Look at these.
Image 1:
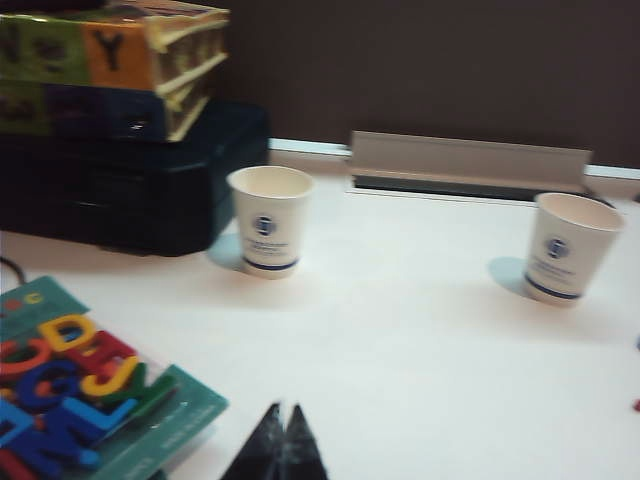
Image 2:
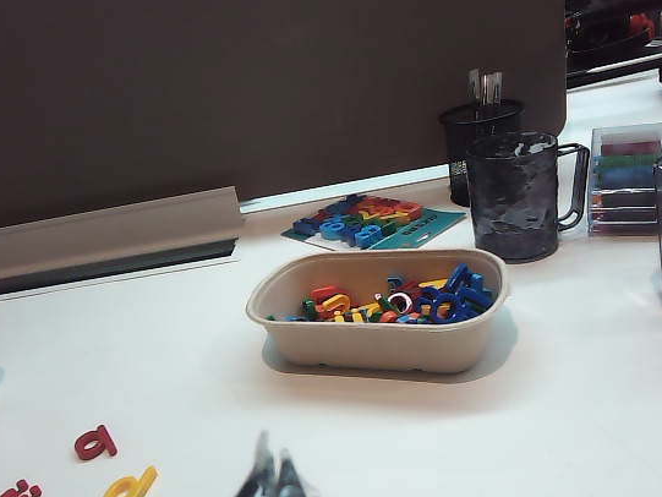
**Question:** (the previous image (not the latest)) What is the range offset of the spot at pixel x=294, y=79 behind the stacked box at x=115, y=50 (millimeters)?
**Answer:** It's 306 mm deeper.

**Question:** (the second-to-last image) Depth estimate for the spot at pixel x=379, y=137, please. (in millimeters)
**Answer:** The camera is 684 mm from the spot at pixel x=379, y=137.

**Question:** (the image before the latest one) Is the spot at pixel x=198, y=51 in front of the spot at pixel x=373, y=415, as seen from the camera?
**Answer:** No

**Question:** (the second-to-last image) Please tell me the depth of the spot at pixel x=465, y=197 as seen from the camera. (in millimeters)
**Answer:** Somewhere near 634 mm.

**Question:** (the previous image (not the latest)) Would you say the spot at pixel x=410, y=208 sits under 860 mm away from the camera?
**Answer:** Yes

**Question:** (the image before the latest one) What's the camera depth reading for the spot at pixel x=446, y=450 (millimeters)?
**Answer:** 273 mm.

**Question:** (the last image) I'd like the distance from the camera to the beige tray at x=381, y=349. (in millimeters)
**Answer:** It's 368 mm away.

